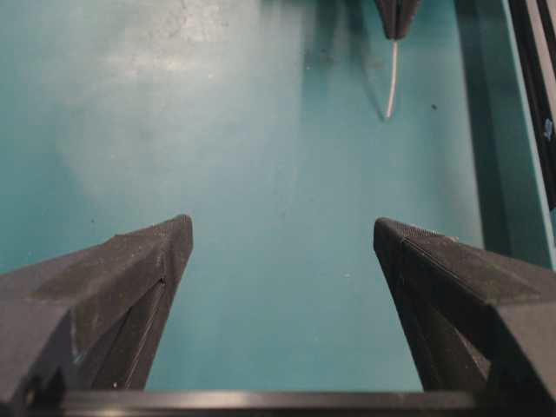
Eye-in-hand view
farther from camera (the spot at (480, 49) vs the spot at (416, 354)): The spot at (480, 49)
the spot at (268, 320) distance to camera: 25 centimetres
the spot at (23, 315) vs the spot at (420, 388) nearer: The spot at (23, 315)
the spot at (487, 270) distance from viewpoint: 11 centimetres
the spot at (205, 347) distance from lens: 24 centimetres
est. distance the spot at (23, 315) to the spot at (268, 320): 17 centimetres
